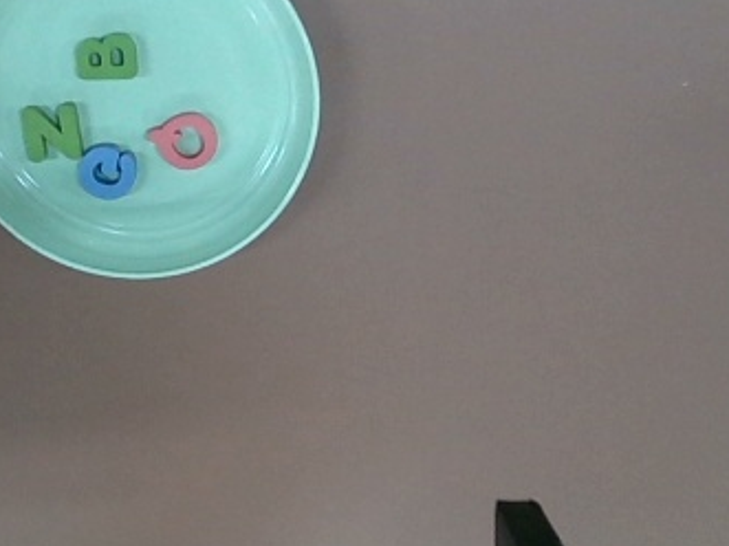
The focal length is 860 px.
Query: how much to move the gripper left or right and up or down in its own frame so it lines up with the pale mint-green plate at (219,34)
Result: You'd move 1.2 in left and 4.7 in up.
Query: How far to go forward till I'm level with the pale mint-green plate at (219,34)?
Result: Something like 12.2 in.
